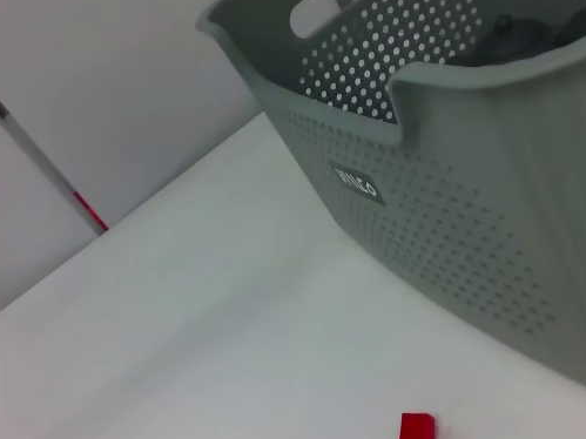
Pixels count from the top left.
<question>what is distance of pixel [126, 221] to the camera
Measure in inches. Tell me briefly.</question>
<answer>From where the picture was taken, pixel [126, 221] is about 32.0 in away.</answer>
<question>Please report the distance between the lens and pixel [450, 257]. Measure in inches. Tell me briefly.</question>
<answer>From the lens, pixel [450, 257] is about 14.0 in away.</answer>
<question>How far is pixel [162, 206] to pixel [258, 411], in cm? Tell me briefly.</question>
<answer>Straight-line distance, pixel [162, 206] to pixel [258, 411]: 38.6 cm.</answer>
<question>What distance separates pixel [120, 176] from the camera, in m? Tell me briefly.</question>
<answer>Pixel [120, 176] has a depth from the camera of 0.830 m.</answer>
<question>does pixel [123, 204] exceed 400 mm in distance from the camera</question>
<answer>Yes</answer>
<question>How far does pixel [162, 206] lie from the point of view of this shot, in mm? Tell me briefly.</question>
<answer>From where the picture was taken, pixel [162, 206] is about 793 mm away.</answer>
